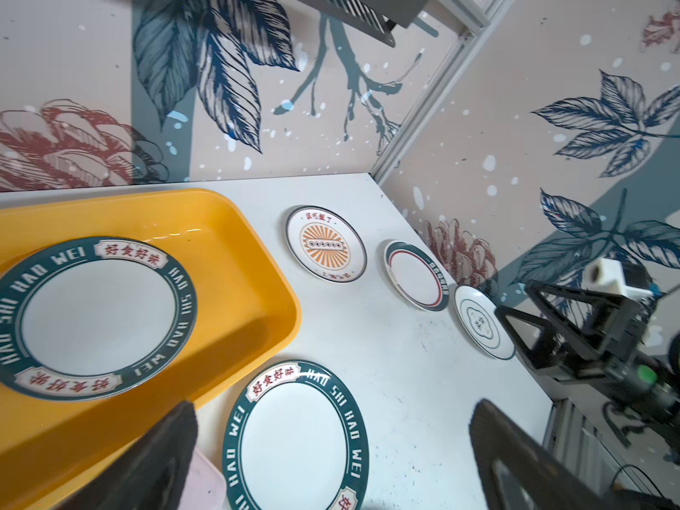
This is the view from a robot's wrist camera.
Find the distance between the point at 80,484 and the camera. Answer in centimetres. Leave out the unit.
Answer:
19.8
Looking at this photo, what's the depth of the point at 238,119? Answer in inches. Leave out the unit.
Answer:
19.5
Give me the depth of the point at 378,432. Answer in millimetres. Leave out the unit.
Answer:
411
